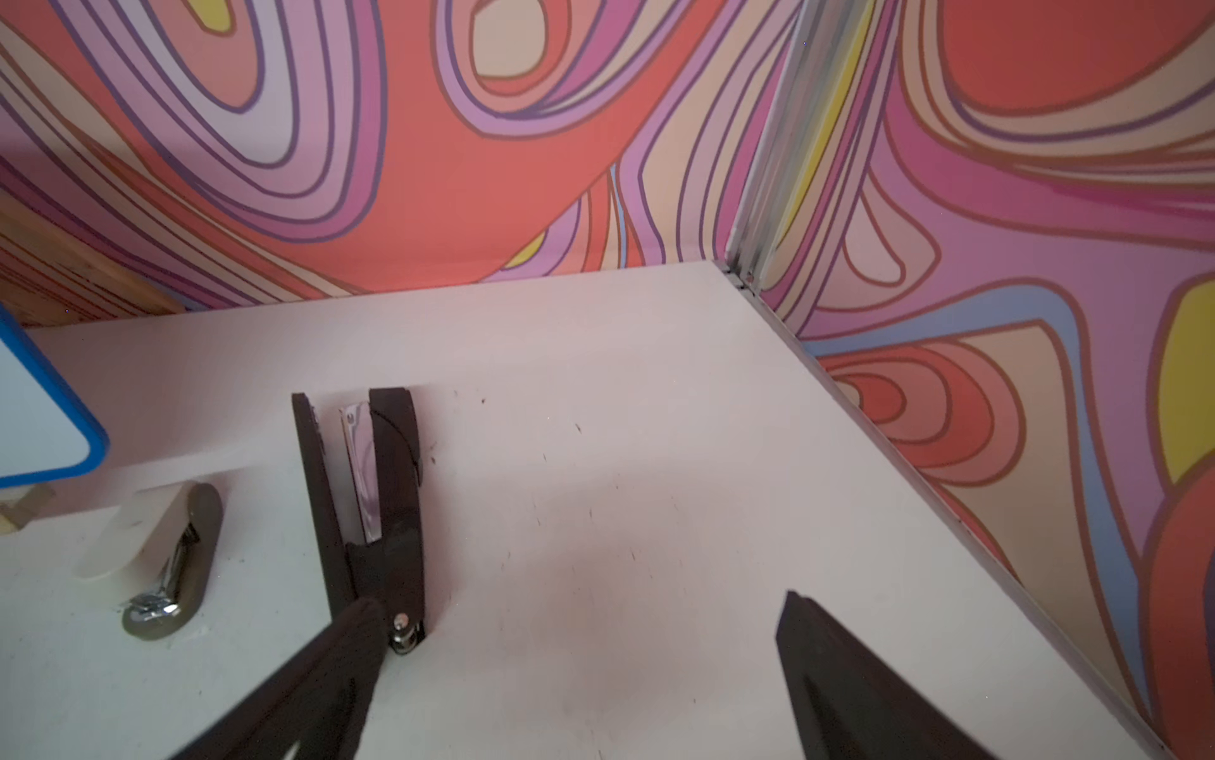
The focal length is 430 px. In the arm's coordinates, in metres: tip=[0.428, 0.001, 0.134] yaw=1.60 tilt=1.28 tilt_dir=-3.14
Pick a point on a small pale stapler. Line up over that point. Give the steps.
Small pale stapler: at (168, 559)
Going straight down, the gripper lands at: (569, 736)
Gap right in the image: about -0.193 m
Gap up in the image: about 0.056 m
Image right, in the arm's axes = (cos(yaw), sin(yaw)) = (cos(1.60), sin(1.60)) = (-0.029, 1.000)
Image up, in the arm's axes = (-sin(yaw), cos(yaw)) = (-1.000, -0.029)
Move = gap right * image right + gap up * image up = -0.193 * (-0.029, 1.000) + 0.056 * (-1.000, -0.029) = (-0.050, -0.195) m
New position = tip + move = (0.428, 0.001) + (-0.050, -0.195) = (0.378, -0.194) m
Length of the move = sqrt((-0.050)^2 + (-0.195)^2) = 0.201 m
Already lined up (within 0.02 m)? 0.201 >= 0.02, so no
